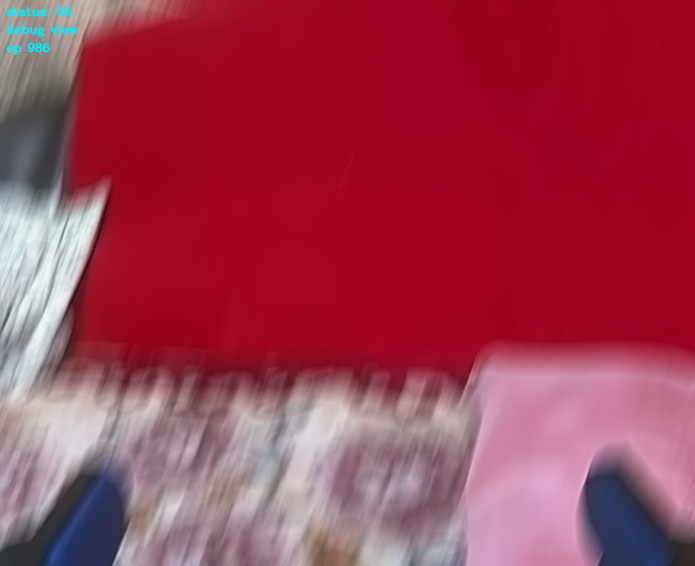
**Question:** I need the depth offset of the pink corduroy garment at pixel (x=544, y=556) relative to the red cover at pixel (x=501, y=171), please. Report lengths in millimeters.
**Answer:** Something like -412 millimetres.

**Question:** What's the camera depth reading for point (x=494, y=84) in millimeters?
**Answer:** 710 millimetres or so.

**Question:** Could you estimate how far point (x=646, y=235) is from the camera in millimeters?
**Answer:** 632 millimetres.

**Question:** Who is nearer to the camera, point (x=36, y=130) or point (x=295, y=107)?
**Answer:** The closer one is point (x=295, y=107).

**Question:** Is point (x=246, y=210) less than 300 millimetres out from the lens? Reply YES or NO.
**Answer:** NO

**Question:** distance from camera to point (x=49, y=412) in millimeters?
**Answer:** Approximately 628 millimetres.

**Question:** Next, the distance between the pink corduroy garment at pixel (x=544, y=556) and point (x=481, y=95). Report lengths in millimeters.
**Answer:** Somewhere around 574 millimetres.

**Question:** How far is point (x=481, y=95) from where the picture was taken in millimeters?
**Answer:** It's 713 millimetres away.

